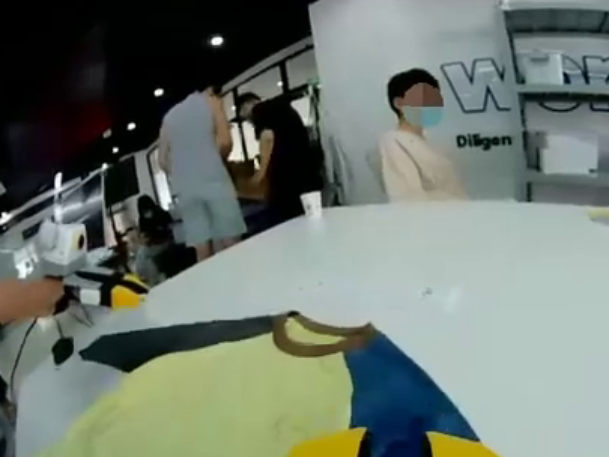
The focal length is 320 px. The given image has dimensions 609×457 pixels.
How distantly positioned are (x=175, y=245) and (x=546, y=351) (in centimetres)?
316.2

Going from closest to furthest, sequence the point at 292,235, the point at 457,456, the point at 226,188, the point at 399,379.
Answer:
the point at 457,456
the point at 399,379
the point at 292,235
the point at 226,188

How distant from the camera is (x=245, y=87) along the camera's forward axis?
14.130 ft

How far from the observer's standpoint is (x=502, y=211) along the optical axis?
27.94 inches

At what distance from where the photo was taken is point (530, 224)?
1.850 ft

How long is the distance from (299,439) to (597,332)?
309 mm

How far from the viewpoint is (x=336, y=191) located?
2.82m

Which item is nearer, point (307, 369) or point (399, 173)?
point (307, 369)

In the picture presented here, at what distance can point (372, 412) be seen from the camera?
8.39 inches

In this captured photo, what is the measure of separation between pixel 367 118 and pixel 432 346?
2.62 metres

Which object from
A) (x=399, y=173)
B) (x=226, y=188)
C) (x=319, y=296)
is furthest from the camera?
(x=226, y=188)

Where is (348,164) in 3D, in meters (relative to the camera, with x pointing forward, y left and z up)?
(2.833, -0.373, 0.581)

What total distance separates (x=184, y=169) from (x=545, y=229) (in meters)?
1.71

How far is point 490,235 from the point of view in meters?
0.56

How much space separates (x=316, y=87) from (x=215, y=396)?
2.82m

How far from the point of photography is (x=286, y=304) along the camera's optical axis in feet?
1.57

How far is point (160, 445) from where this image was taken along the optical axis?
0.23 meters

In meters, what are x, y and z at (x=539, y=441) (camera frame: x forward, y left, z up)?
(0.136, -0.154, -0.142)

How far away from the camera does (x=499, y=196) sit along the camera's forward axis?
7.320 feet

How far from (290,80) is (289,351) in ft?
13.45

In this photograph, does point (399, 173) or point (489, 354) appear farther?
point (399, 173)

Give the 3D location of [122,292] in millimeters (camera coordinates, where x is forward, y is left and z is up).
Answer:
(403, 269, -76)

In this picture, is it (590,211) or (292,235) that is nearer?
(590,211)
